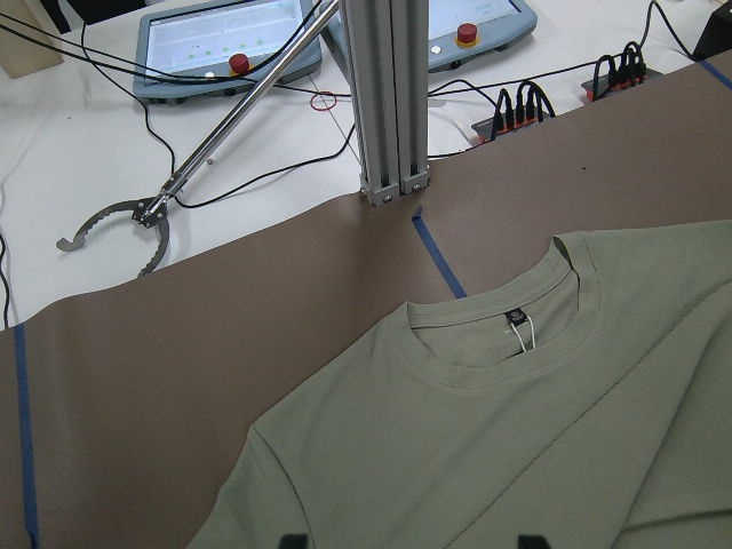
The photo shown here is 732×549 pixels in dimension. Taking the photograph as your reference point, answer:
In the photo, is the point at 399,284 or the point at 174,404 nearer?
the point at 174,404

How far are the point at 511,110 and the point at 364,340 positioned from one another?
1.281ft

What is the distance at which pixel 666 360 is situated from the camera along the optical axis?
42.4 centimetres

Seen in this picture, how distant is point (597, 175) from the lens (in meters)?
0.55

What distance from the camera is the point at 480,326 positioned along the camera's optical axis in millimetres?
467

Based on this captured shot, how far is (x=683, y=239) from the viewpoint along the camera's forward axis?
0.49m

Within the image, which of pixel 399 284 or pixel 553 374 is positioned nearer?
pixel 553 374

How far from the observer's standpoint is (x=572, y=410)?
0.42 m

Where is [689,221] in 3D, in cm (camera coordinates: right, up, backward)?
(30.9, 4.9, -50.6)

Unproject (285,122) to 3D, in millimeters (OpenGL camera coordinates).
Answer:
(-122, 224, -789)

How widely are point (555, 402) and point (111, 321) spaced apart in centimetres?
40.8

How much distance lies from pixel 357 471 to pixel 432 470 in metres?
0.06

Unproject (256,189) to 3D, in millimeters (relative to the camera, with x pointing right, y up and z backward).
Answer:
(-152, 114, -724)

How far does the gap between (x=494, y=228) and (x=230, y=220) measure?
1.166 ft

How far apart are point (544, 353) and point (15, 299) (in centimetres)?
62.6

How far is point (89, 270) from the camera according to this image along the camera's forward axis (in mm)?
671

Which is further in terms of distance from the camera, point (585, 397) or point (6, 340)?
point (6, 340)

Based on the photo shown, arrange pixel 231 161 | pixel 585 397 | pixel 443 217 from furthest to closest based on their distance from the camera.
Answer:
pixel 231 161 → pixel 443 217 → pixel 585 397

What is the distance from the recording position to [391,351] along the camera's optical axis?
461mm

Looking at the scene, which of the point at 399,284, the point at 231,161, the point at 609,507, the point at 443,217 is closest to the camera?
the point at 609,507

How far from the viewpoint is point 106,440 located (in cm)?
44.3

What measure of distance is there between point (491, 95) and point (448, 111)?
0.226 ft

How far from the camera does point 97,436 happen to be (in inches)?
17.58
